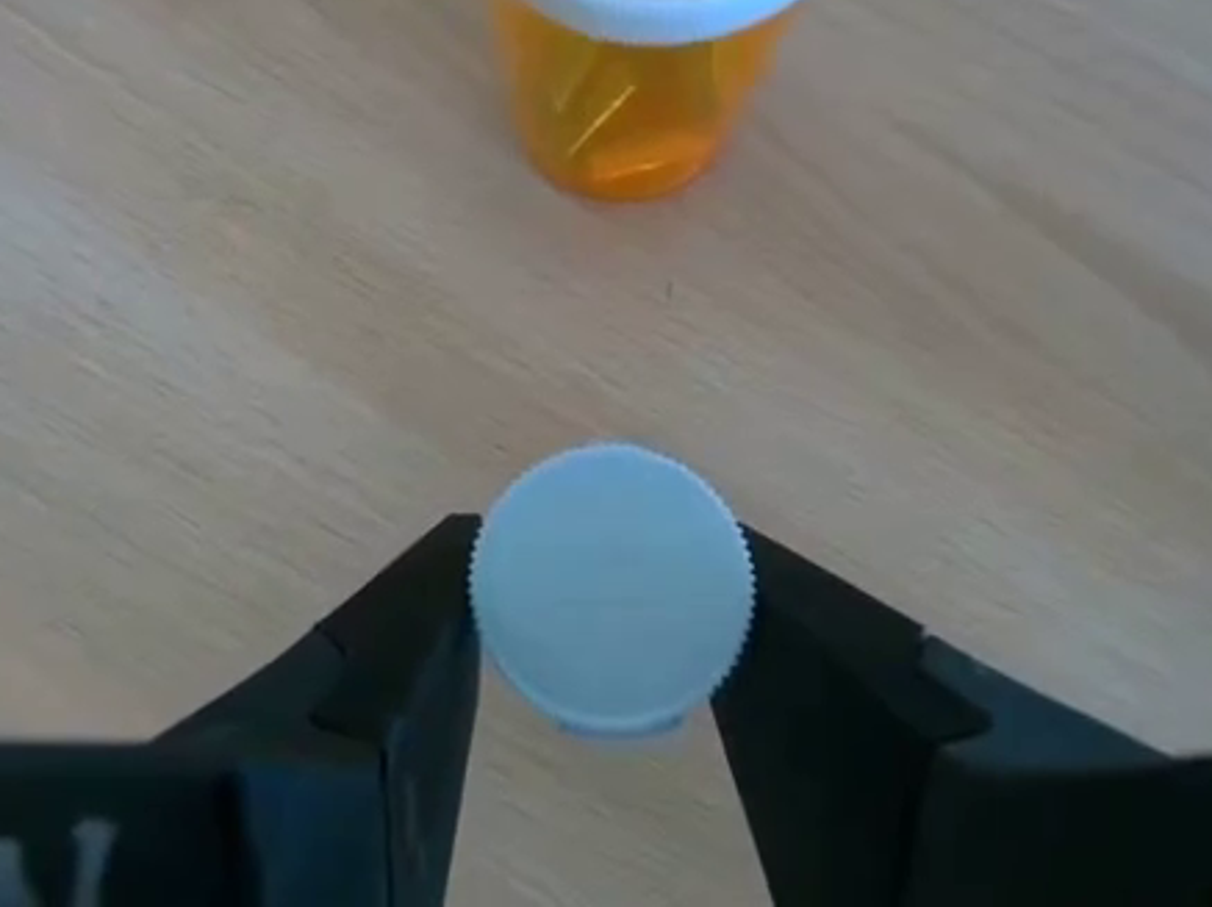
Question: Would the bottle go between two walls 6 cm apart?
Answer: yep

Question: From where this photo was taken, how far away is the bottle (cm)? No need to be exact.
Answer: 8 cm

